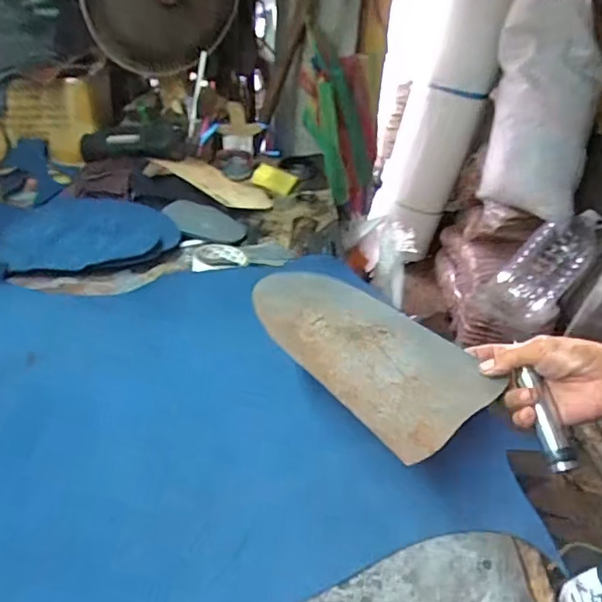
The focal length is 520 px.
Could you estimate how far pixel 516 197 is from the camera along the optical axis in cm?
187.4

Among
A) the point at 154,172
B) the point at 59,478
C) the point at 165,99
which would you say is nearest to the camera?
the point at 59,478

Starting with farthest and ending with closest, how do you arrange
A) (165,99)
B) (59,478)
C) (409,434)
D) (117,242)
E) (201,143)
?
1. (165,99)
2. (201,143)
3. (117,242)
4. (59,478)
5. (409,434)

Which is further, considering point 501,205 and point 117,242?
point 501,205

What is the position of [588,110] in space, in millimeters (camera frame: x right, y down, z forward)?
(939, -622, 1713)

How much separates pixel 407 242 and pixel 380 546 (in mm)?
792

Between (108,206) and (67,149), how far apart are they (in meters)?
0.310

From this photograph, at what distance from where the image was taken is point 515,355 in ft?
1.617

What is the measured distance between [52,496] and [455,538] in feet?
1.285

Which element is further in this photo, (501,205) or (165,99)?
(501,205)

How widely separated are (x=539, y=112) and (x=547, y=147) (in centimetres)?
12.3

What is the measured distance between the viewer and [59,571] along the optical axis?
18.52 inches

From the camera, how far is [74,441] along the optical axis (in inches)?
22.57

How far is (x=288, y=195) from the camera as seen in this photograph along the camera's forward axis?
3.527 feet

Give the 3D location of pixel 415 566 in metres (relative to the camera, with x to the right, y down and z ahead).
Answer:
(0.098, 0.229, 0.451)

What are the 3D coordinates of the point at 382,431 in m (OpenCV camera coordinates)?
(0.069, 0.111, 0.444)

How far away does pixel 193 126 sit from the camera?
109.9 centimetres

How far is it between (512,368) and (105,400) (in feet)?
1.464

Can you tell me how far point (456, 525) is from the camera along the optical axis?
474 mm

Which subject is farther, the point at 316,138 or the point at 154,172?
the point at 316,138

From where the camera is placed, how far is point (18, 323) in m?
0.684

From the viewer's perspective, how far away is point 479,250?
200.8 cm

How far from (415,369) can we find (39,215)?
0.718 metres
